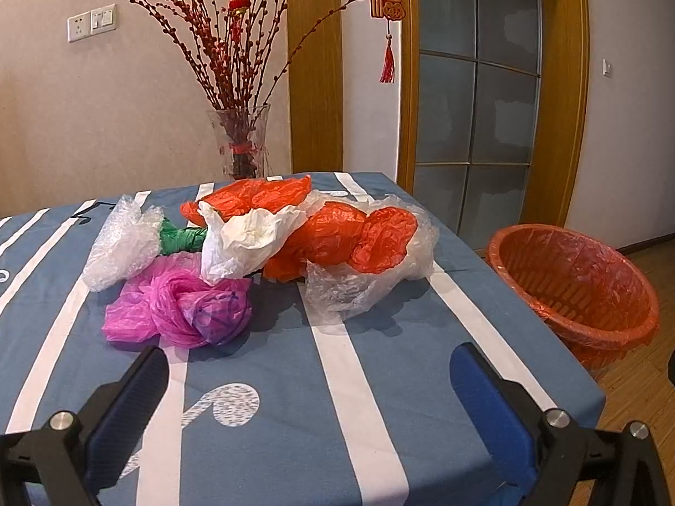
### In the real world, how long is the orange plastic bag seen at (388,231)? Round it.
About 6 centimetres.

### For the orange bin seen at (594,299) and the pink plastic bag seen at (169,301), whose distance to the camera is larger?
I think the orange bin.

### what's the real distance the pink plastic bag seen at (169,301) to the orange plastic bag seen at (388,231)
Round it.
18 centimetres or so.

